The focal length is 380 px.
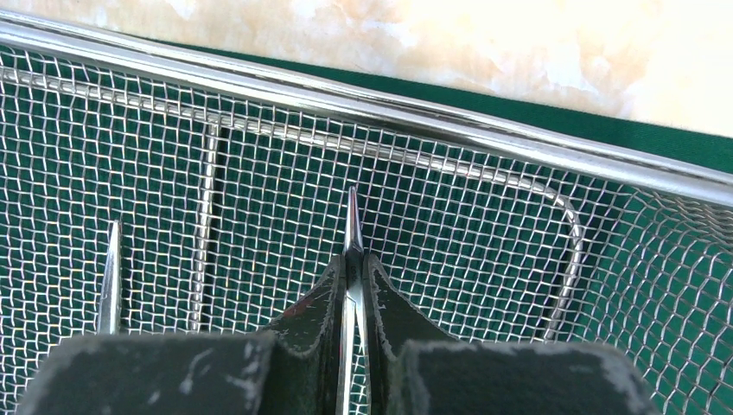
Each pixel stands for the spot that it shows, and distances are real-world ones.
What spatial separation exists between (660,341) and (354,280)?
0.102 meters

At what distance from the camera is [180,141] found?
0.143 metres

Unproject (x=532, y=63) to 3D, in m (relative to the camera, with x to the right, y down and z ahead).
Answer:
(0.060, -0.053, 0.133)

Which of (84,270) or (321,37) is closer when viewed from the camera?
(321,37)

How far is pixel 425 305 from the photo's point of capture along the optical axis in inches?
6.23

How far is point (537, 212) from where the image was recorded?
146 mm

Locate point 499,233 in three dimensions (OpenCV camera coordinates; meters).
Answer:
(0.053, 0.009, 0.149)

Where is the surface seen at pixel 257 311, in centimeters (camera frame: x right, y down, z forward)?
(-4.8, 4.4, 16.2)

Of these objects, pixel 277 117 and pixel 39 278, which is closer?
pixel 277 117

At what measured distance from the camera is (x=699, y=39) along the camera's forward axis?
0.130 metres

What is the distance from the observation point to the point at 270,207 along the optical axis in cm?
14.9

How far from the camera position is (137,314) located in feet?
0.539

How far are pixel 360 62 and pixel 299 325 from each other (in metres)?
0.097

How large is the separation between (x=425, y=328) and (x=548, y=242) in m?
0.095

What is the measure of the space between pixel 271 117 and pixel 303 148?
1.6cm

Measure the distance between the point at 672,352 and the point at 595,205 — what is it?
0.177 ft

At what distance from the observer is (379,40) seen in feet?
0.437

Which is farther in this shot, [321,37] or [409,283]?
[409,283]

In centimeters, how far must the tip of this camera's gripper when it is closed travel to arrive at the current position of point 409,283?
2.5

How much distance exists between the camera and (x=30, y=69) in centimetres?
13.7

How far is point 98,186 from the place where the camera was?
149 millimetres

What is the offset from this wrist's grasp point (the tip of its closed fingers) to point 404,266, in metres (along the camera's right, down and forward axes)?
(0.019, 0.003, 0.004)

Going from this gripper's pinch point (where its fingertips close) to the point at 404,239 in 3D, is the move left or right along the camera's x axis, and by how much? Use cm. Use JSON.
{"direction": "right", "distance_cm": 1.9}

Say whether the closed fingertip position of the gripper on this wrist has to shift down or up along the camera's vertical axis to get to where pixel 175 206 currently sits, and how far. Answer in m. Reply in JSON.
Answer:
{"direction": "up", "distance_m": 0.022}

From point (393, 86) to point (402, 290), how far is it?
0.082m
